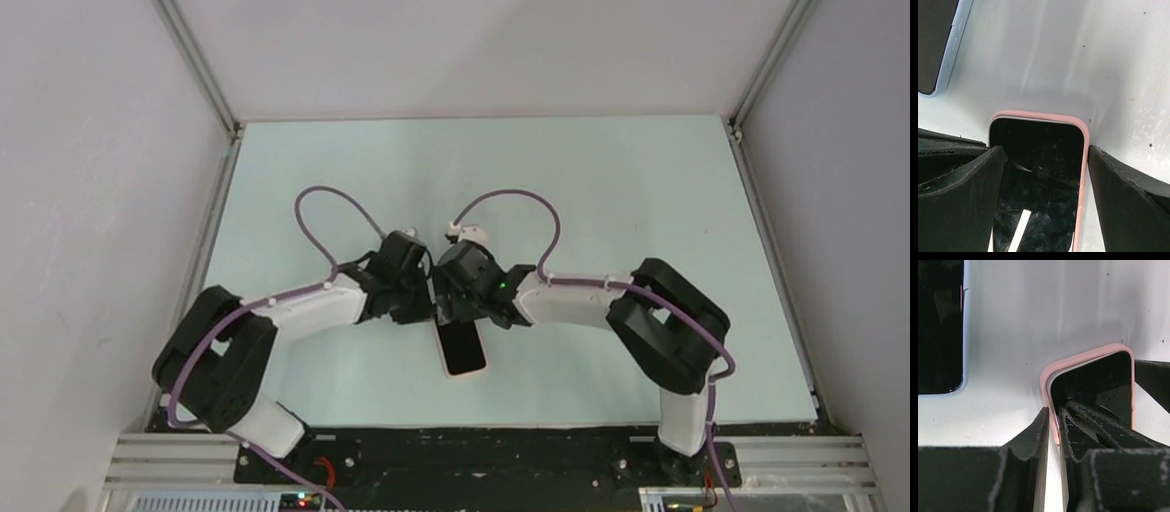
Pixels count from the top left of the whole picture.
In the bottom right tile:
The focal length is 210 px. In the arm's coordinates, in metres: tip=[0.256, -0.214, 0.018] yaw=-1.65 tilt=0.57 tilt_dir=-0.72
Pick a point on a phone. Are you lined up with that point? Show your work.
Phone: pixel (923, 323)
Going straight down, the gripper lands at: (1048, 404)
Offset right in the image ≈ -0.067 m
Offset up in the image ≈ 0.066 m
Image right, in the arm's axes = (cos(yaw), sin(yaw)) = (cos(-1.65), sin(-1.65)) = (-0.079, -0.997)
Image up, in the arm's axes = (-sin(yaw), cos(yaw)) = (0.997, -0.079)
Move = offset right × image right + offset up × image up = -0.067 × (-0.079, -0.997) + 0.066 × (0.997, -0.079) = (0.071, 0.062) m
Target = tip + move = (0.256, -0.214) + (0.071, 0.062) = (0.327, -0.152) m
Distance to move = √(0.071² + 0.062²) = 0.094 m
Lined up (within 0.02 m)? 0.094 ≥ 0.02, so no
